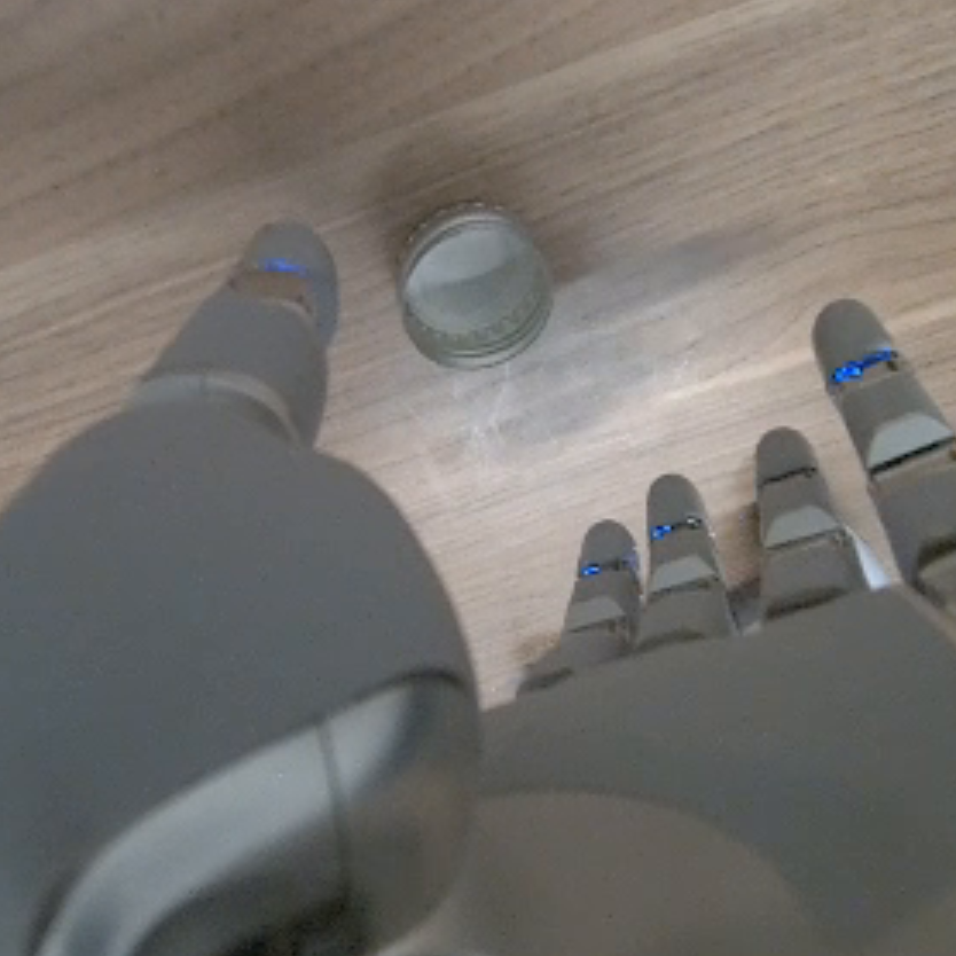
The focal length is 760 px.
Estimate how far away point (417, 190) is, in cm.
18.8
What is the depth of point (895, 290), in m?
0.245
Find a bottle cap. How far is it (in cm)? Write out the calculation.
Location: (479, 287)
Edge pixels: (474, 208), (474, 366)
Apparent size = 366 − 208 = 158 px
Real size ≈ 4.0 cm
Distance = focal length × real size / apparent size = 760 × 4.0 / 158 = 19.2 cm
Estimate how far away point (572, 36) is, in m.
0.171
